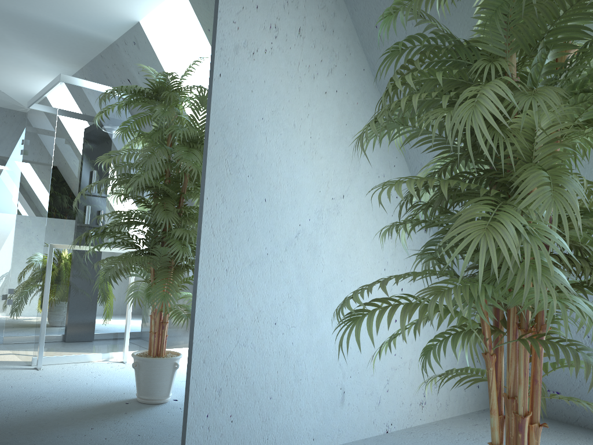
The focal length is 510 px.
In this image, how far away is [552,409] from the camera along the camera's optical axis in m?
2.99

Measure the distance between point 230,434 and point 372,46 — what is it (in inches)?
73.5

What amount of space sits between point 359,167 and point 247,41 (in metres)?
0.81

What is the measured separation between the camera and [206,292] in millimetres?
1954

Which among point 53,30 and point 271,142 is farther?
point 271,142

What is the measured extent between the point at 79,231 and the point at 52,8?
0.72m

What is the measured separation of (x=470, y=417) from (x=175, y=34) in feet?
8.43

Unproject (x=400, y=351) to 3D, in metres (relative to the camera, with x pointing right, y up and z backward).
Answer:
(0.54, -0.67, -2.68)

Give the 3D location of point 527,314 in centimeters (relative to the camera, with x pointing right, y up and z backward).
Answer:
(58, -23, -130)

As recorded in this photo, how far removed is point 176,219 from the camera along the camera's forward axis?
1901mm

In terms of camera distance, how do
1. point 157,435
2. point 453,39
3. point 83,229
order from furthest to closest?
point 157,435 > point 83,229 > point 453,39

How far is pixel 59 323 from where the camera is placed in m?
1.63

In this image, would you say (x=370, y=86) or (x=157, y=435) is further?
(x=370, y=86)

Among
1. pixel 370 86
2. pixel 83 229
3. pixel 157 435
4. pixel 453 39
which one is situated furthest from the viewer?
pixel 370 86

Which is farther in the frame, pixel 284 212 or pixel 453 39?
pixel 284 212

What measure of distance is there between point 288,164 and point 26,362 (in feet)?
4.05

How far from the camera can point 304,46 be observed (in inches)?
90.8

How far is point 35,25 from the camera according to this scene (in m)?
1.61

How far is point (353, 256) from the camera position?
247 centimetres

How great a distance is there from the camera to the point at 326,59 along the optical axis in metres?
2.39

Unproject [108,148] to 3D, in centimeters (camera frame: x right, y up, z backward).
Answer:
(-64, 25, -175)

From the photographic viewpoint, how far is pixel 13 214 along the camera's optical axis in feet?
5.11

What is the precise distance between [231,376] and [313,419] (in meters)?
0.50
